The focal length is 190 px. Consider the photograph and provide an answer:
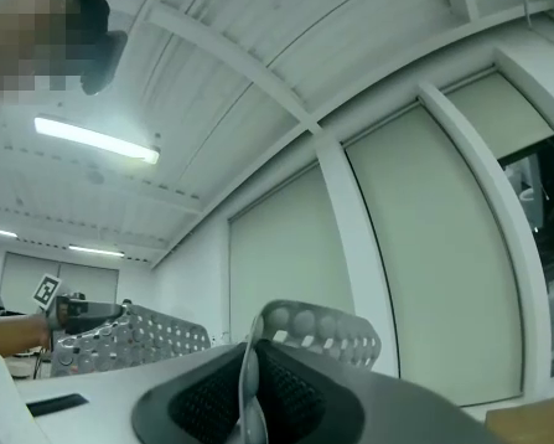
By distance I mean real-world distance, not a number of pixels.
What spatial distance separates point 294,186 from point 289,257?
73.7 centimetres

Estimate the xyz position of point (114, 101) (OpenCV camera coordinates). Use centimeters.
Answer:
(-132.7, -108.9, 115.2)

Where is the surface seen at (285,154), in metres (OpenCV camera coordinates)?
(0.094, -0.692, 1.902)

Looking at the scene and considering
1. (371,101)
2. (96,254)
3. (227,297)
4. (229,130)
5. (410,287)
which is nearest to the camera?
(410,287)

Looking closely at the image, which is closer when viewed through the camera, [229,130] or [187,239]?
[229,130]

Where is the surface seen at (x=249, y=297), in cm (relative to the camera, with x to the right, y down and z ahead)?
(-29.3, 81.9, 192.6)

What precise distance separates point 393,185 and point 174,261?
3.682 m

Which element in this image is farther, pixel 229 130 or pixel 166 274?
pixel 166 274

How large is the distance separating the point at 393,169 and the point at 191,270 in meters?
2.880

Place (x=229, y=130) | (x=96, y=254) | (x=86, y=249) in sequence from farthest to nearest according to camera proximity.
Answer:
(x=96, y=254) → (x=86, y=249) → (x=229, y=130)

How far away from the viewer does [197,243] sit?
2786 mm

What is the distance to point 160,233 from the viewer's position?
3.196m

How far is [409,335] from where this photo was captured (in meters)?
0.907

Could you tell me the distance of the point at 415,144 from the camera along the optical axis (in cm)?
122.4

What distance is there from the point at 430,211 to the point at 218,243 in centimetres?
221.7

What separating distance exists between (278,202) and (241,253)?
0.765 meters

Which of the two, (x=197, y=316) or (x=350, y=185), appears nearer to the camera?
(x=350, y=185)

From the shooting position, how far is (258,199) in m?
2.271

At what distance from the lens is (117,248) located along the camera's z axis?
3.019m

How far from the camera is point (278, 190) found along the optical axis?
210.8 cm

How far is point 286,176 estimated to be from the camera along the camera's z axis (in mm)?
1997

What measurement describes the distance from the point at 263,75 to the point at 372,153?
101.6 cm

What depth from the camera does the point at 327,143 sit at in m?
1.615
